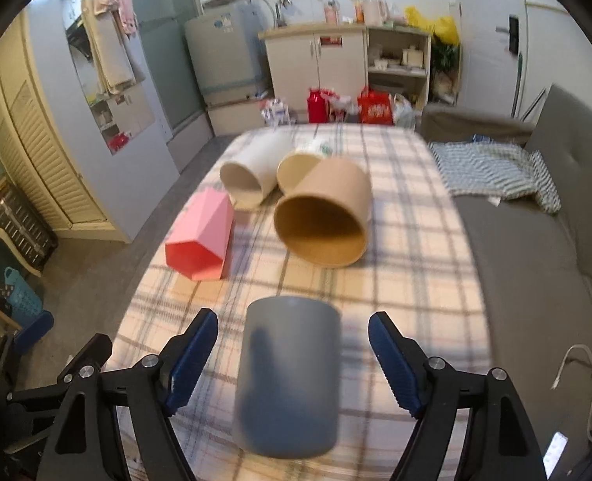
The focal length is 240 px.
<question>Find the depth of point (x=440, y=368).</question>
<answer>Approximately 63mm.</answer>
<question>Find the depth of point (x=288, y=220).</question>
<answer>Approximately 246mm.</answer>
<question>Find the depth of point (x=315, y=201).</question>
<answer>Approximately 284mm.</answer>
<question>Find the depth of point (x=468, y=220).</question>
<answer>Approximately 520mm.</answer>
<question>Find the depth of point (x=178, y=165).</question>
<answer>Approximately 1489mm.</answer>
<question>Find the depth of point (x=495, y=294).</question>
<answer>Approximately 381mm.</answer>
